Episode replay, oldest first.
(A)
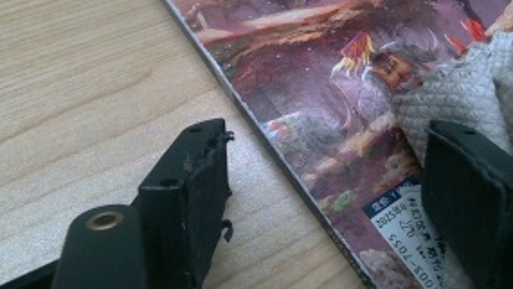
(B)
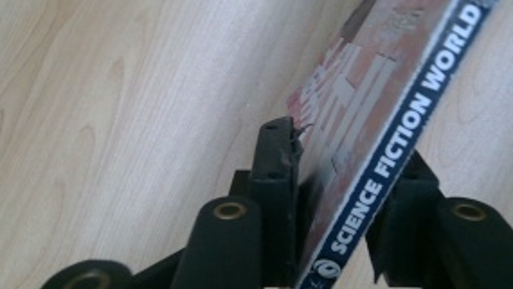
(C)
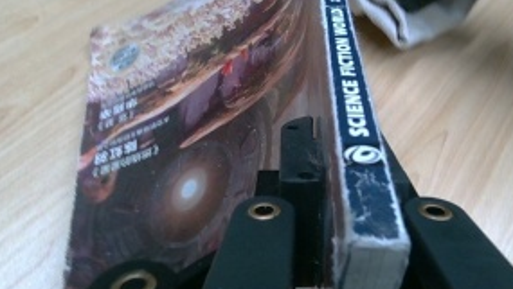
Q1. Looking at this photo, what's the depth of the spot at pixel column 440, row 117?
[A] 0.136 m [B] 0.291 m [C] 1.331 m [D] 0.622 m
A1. B

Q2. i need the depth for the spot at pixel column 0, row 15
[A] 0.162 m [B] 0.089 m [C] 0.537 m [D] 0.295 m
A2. D

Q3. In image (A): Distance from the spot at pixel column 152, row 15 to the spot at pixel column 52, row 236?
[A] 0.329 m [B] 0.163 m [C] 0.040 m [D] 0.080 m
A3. D

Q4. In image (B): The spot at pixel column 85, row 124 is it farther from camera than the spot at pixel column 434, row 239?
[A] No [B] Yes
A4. B

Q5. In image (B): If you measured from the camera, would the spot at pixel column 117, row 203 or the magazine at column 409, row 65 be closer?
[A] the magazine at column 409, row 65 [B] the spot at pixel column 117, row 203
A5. A

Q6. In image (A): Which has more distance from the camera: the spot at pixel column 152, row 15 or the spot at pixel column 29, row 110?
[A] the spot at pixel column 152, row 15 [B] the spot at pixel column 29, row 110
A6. A

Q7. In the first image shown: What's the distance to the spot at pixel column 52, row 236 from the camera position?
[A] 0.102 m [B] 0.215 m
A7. A

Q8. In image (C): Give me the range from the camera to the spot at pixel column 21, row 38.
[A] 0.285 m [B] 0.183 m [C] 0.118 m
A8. A

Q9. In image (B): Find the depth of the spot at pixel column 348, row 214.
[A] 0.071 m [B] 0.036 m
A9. A

